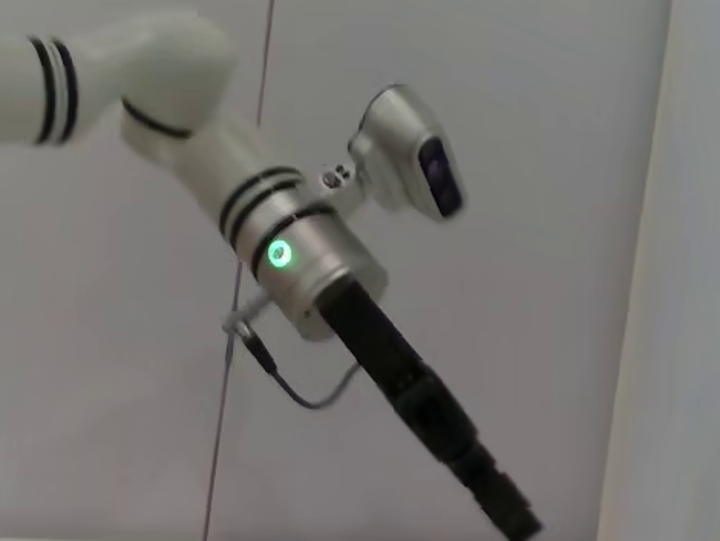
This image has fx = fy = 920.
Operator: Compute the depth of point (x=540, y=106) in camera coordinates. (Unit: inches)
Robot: Estimated at 32.3 in.
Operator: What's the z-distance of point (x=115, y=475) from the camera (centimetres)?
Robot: About 73.1 cm.
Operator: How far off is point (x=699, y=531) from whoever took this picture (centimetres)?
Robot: About 73.3 cm from the camera.
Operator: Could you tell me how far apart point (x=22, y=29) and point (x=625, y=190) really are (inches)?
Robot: It comes to 20.6 in.
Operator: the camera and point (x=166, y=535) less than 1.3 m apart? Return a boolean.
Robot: true
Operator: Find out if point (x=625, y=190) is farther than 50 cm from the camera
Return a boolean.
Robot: true
